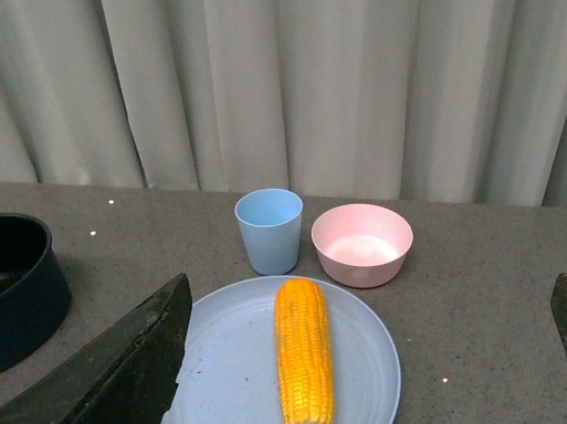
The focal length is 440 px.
Does the plate seen at x=227, y=401 fall inside a 20 centimetres radius around the gripper's fingertips?
Answer:
No.
Right or left — which way should the gripper go to back away from the corn?
Answer:
right
In the direction the gripper is pointing, would moving 41 centimetres take the fingertips beyond the corn?
Answer:
Yes.
